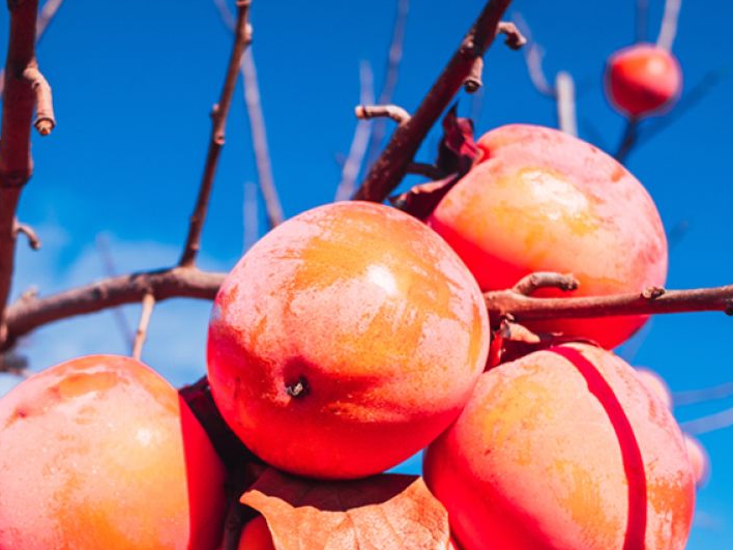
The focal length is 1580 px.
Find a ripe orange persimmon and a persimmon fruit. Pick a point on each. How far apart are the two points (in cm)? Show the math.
Ripe orange persimmon: pixel (345, 342), depth ≈ 36.5 cm
Persimmon fruit: pixel (88, 498), depth ≈ 38.6 cm
Gap in the image plane ≈ 7.2 cm
Depth gap = 38.6 - 36.5 = 2.1 cm
Straight-line distance = √(gap in the image plane² + depth gap²) = √(7.2² + 2.1²) = 7.5 cm
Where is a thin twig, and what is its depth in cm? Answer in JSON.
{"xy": [223, 102], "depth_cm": 49.0}
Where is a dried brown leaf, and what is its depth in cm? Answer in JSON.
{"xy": [360, 547], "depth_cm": 36.2}
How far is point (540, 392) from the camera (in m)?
0.387
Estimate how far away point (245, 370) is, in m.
0.372
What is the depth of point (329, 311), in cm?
36.7
